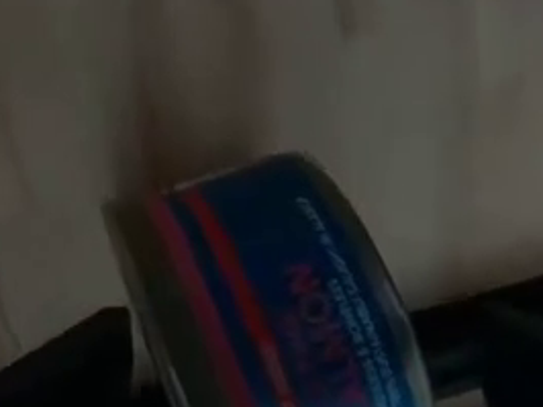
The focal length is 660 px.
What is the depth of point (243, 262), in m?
0.116
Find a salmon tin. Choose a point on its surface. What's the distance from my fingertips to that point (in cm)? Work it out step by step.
Where the fingertips would meet: at (306, 328), depth ≈ 10.9 cm
Salmon tin: at (264, 295), depth ≈ 11.3 cm
Forward = object depth - fingertip depth = 11.3 - 10.9 = 0.4 cm
Right of the fingertips ≈ -0.7 cm
Down from the fingertips ≈ -0.5 cm
Total distance = √(forward² + right² + down²) = √(0.4² + (-0.7)² + (-0.5)²) = 0.9 cm
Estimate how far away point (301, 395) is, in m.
0.111
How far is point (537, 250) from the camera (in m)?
0.208
